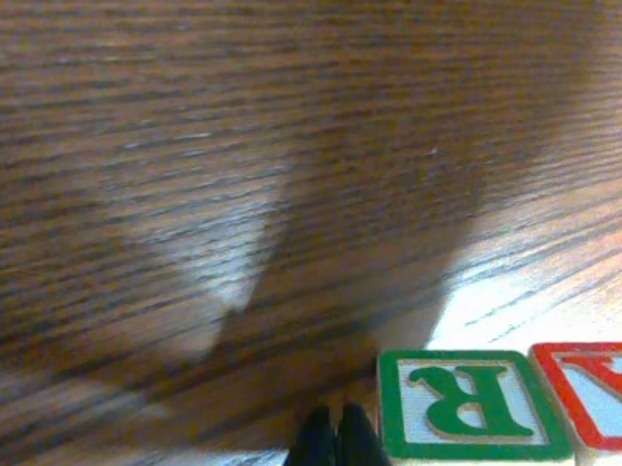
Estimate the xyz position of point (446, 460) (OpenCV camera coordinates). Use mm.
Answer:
(20, 33, 72)

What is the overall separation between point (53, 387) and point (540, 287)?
121mm

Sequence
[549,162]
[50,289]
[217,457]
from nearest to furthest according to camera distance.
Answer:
[50,289], [217,457], [549,162]

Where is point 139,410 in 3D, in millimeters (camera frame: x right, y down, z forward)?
(-25, 26, 74)

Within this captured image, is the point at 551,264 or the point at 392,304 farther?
the point at 551,264

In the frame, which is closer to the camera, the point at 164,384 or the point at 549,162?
the point at 164,384

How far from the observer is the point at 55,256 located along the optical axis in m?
0.063

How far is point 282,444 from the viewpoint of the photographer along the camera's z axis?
0.093m

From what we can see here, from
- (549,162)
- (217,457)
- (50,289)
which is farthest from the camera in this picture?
(549,162)

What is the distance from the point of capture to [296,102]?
77 mm

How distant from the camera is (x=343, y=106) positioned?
0.270ft

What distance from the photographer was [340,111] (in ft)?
0.270

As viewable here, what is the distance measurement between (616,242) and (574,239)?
0.103 ft

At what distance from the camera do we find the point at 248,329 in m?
0.082

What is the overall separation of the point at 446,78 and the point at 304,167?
0.035 metres

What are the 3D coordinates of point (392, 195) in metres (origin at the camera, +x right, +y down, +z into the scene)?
(0.015, -0.007, 0.094)

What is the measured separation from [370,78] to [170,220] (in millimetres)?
40

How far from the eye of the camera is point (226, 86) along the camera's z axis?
70mm

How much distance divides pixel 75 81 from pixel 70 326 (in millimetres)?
30

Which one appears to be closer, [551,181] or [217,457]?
[217,457]

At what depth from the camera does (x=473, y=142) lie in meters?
0.104

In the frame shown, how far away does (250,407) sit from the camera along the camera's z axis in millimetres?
87
